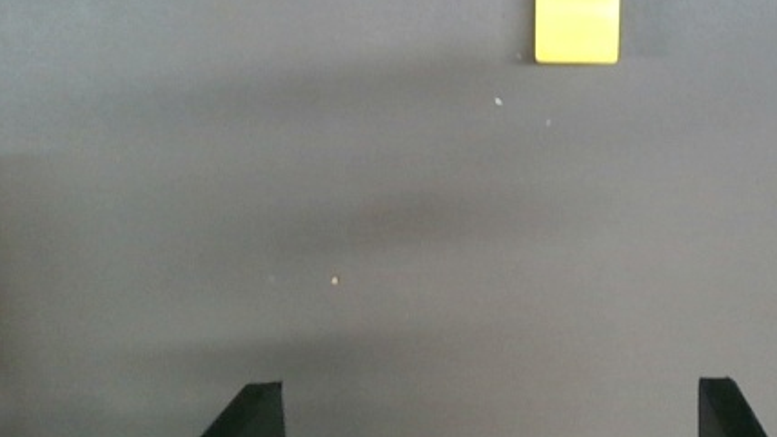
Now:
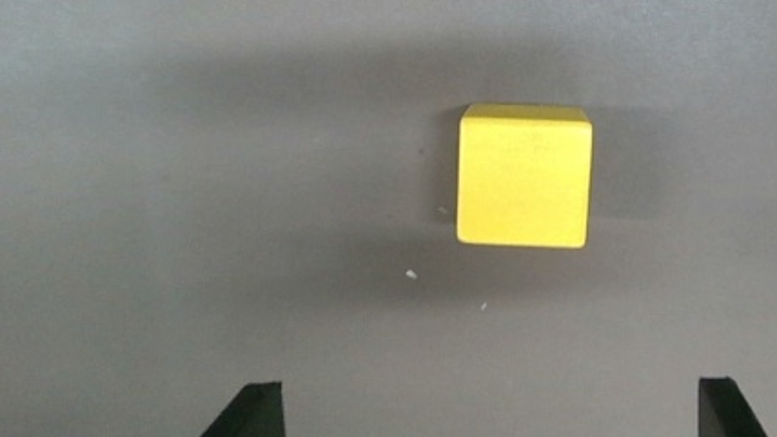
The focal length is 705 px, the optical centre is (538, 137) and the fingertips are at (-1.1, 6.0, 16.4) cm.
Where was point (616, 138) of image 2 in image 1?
[635, 2]
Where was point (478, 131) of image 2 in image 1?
out of view
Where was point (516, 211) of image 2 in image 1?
[573, 39]
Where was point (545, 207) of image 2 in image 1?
[591, 36]
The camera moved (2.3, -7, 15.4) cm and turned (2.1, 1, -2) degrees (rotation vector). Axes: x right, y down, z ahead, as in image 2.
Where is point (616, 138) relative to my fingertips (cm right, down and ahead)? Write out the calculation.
Same point in image 1: (635, 2)
Lens distortion: small
With the camera's turn undone = (635, 2) rotated by (-2.1, -1, 2) degrees = (626, 32)
Shift in y = 32 - 138 = -106 px
Pixels from centre = 32 - 137 = -105 px
Depth = (focal length × move down - pixels from centre × move ahead) / shift = (705 × (-7) - (-105) × 15.4) / (-106) = (-4935 - (-1617)) / (-106) = -3318 / (-106) = 31.3 cm
Right of the camera = (x - centre x) × depth / focal length = (616 - 538) × 31.3 / 705 = 3.5 cm
Down from the camera = (y - centre y) × depth / focal length = (138 - 137) × 31.3 / 705 = 0.0 cm
Offset = (right, down, depth) - fingertips = (3.5, 0.0, 31.3) - (-1.1, 6.0, 16.4) = (4.6, -6.0, 14.9) cm
Between the fingers? no
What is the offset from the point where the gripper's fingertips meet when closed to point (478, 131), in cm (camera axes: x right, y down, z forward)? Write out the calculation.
Same point in image 1: out of view, so can't triangulate
Depth by eye ≈ 26.4 cm
Right of the camera = (x - centre x) × depth / focal length = (478 - 538) × 26.4 / 705 = -2.2 cm
Down from the camera = (y - centre y) × depth / focal length = (131 - 137) × 26.4 / 705 = -0.2 cm
Offset = (right, down, depth) - fingertips = (-2.2, -0.2, 26.4) - (-1.1, 6.0, 16.4) = (-1.1, -6.2, 10.0) cm
Between the fingers? no
